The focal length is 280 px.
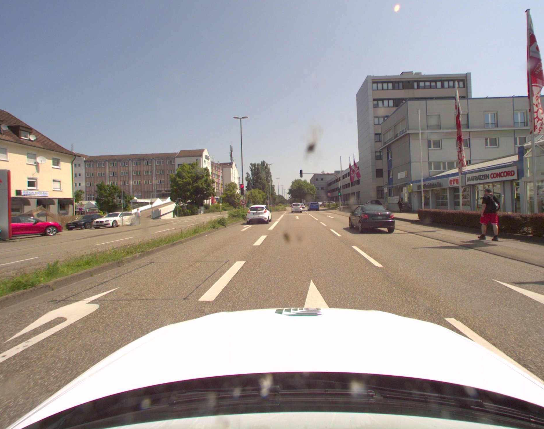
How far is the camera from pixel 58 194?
3803 centimetres

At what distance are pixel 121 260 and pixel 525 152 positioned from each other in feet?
72.1

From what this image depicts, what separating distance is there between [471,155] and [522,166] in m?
20.0

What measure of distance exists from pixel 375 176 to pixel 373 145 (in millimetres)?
5763

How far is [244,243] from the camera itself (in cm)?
1100

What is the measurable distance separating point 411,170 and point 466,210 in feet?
76.1

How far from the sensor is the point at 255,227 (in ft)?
59.8

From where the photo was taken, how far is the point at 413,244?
30.7ft

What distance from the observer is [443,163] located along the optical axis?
111 feet

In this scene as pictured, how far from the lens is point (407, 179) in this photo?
116 ft

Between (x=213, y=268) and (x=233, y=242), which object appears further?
(x=233, y=242)

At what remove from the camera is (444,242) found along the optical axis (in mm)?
9501

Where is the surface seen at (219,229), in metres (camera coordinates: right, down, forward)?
(-3.07, 0.83, 17.22)

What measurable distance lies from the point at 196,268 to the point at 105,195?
2180 inches

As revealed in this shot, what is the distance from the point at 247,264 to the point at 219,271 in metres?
0.81

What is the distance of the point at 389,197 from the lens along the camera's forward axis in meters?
38.6

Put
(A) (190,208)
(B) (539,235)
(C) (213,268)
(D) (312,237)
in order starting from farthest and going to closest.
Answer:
(A) (190,208), (D) (312,237), (B) (539,235), (C) (213,268)

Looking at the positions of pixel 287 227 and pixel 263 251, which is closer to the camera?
pixel 263 251

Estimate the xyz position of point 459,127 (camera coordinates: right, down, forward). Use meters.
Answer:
(9.11, -4.14, 12.70)

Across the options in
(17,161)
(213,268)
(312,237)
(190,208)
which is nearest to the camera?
(213,268)

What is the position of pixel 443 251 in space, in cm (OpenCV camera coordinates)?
(503, 108, 784)

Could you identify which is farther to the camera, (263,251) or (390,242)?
(390,242)

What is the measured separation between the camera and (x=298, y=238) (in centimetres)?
1197
